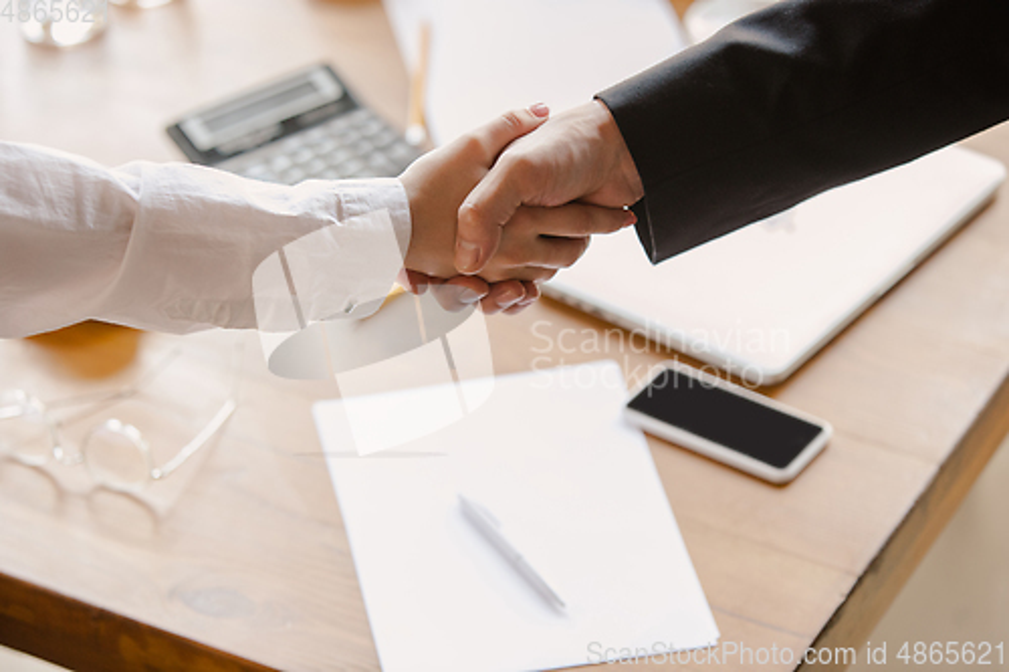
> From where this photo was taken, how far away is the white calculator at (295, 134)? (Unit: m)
Estimated at 1.137 metres.
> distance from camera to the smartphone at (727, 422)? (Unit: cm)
Close to 93.3 centimetres.
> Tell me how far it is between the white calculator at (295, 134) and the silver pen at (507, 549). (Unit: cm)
They're about 43.0 centimetres apart.
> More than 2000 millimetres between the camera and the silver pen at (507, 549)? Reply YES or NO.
NO
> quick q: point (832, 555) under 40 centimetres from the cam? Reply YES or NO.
NO
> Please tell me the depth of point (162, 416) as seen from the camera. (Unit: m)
Roughly 0.942 metres from the viewpoint.
